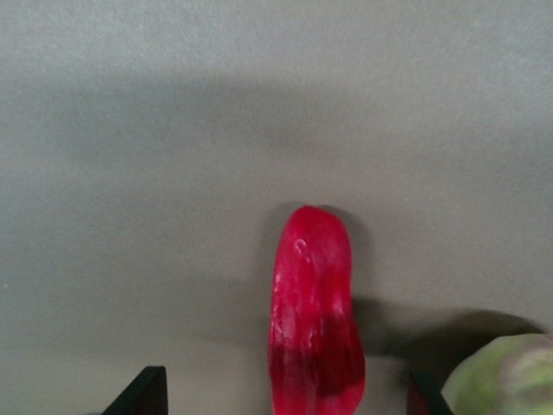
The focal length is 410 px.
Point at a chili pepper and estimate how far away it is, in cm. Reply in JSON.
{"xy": [312, 344], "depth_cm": 15.8}
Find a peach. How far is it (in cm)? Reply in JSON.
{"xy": [542, 397], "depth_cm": 13.1}
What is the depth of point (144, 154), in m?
0.169
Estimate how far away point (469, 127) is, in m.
0.148
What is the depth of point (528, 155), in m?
0.149
